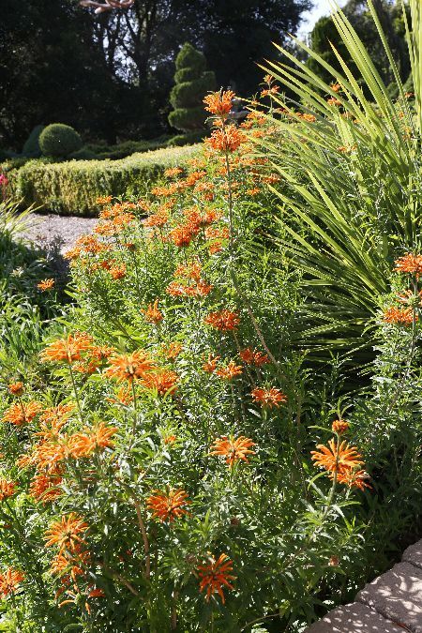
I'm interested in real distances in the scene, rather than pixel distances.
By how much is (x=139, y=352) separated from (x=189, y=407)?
0.65 meters

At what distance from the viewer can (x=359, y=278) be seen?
2.72 metres

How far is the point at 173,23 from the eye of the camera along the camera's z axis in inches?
1020

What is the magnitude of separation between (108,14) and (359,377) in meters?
26.6

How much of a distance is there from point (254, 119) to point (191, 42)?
81.5ft

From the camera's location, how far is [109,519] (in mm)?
1207

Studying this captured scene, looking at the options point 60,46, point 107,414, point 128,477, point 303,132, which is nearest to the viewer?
point 128,477

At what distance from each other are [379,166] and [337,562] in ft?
6.26

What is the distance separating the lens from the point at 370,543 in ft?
5.10

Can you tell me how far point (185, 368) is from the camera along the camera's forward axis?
1.91 m

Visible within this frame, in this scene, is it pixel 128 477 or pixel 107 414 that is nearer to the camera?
pixel 128 477

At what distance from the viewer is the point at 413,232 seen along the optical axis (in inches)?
98.0

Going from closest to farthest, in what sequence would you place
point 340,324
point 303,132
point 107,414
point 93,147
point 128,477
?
point 128,477 → point 107,414 → point 340,324 → point 303,132 → point 93,147

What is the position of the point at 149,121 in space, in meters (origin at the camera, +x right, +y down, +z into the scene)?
(-2.41, -7.66, 24.19)

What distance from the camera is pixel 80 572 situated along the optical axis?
1145 mm

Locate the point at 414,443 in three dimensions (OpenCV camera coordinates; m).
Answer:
(0.54, 0.34, 1.65)

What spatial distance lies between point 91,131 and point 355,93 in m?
22.2

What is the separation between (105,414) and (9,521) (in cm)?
41

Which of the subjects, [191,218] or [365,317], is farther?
[365,317]

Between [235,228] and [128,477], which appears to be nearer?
[128,477]

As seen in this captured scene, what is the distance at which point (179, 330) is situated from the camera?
243cm

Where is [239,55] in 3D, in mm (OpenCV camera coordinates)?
(1153, -10512, 24844)

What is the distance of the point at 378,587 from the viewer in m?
1.50
